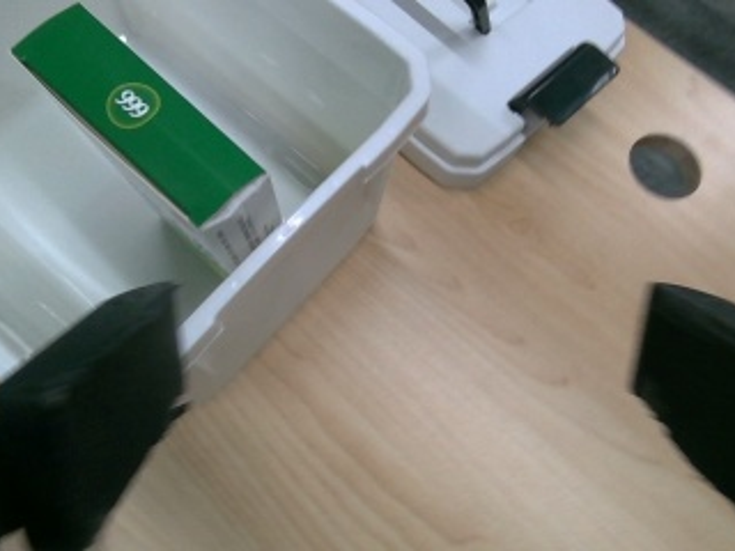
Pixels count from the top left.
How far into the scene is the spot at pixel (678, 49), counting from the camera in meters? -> 1.160
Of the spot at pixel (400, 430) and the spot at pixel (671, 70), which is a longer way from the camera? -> spot at pixel (671, 70)
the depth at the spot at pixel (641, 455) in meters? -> 0.274
